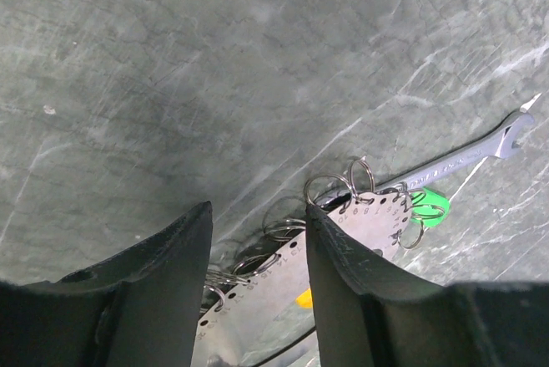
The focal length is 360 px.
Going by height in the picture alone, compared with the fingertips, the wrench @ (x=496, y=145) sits higher.
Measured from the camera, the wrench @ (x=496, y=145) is 232 millimetres away.
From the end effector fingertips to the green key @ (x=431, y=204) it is 133 millimetres.
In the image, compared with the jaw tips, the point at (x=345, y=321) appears lower.
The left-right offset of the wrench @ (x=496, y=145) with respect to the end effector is 150 millimetres right.
